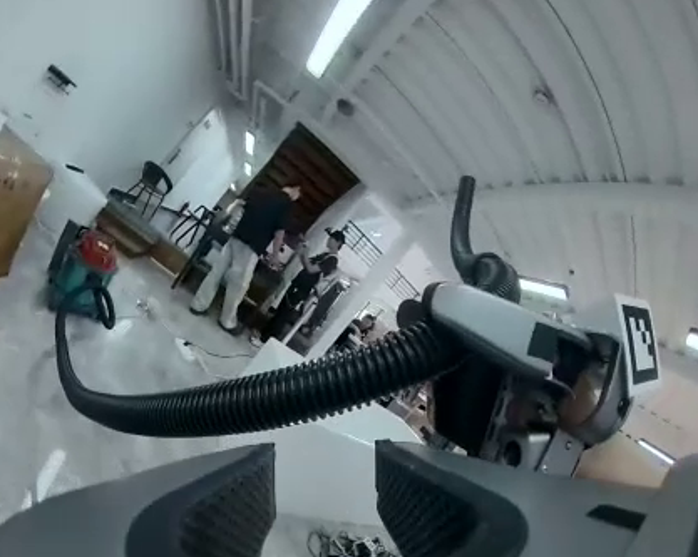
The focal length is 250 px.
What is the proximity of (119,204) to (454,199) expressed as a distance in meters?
4.15

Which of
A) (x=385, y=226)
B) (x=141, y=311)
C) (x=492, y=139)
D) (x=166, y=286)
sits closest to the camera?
(x=141, y=311)

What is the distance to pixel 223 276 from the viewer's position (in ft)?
7.93

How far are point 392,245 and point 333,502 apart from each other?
3419 millimetres

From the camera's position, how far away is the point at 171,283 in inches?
99.47

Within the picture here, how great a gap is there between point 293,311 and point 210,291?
100.3cm

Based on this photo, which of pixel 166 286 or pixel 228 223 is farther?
pixel 228 223

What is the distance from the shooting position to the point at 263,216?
2.34m

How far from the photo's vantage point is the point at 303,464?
902 millimetres

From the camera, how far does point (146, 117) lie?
7.506 feet

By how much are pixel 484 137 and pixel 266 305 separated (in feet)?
10.26

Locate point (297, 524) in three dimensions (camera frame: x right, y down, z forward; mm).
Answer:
(-242, 1227, 896)

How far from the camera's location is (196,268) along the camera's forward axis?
259.3 cm

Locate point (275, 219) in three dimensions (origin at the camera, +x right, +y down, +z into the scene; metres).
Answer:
(-0.695, -0.574, 2.376)

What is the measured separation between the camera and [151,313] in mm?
1670

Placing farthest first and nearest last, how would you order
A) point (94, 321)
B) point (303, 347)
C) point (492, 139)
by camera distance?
point (303, 347) > point (492, 139) > point (94, 321)

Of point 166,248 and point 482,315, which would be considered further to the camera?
point 166,248

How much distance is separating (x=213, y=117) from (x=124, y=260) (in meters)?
3.23

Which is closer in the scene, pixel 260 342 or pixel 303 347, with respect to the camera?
pixel 260 342

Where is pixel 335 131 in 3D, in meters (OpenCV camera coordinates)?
(-0.154, -1.995, 3.264)

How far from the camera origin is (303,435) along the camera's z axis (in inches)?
34.52

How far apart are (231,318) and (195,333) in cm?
56.5

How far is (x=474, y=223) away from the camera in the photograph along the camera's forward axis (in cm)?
312.8
